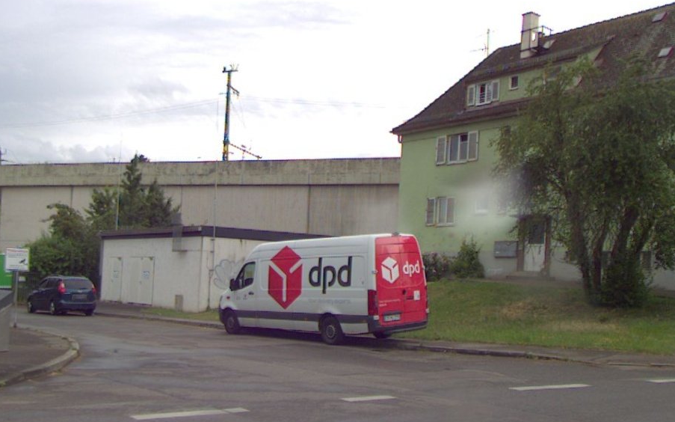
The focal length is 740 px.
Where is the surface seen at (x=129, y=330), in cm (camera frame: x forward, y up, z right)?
(1862, -299, -544)

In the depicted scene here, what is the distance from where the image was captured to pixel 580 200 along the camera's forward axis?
853 inches

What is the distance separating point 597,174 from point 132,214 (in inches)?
1158

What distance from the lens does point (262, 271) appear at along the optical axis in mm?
20106

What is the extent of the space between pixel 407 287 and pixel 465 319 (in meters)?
5.32

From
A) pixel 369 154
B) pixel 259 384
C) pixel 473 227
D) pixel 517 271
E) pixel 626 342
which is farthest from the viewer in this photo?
pixel 369 154

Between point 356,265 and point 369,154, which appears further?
point 369,154

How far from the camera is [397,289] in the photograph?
694 inches

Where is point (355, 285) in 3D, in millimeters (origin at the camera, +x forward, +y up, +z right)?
(17422, -1689, 383)

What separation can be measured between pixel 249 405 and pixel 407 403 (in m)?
1.89

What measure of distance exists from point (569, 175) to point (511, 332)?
5.58 meters

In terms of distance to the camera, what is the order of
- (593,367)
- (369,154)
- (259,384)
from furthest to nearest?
(369,154)
(593,367)
(259,384)

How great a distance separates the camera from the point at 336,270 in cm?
1803

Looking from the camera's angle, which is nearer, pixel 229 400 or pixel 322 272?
pixel 229 400

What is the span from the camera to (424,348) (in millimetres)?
16234

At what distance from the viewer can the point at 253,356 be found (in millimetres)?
13291

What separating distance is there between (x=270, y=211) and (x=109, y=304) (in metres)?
25.0

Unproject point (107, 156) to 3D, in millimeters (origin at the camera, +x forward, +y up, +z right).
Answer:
(57804, 4242, -18499)

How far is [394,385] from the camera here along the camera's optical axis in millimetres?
10406

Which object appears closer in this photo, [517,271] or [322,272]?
[322,272]

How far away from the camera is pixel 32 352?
11401 mm

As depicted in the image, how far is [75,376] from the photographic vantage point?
10.2 metres

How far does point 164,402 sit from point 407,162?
31501 millimetres
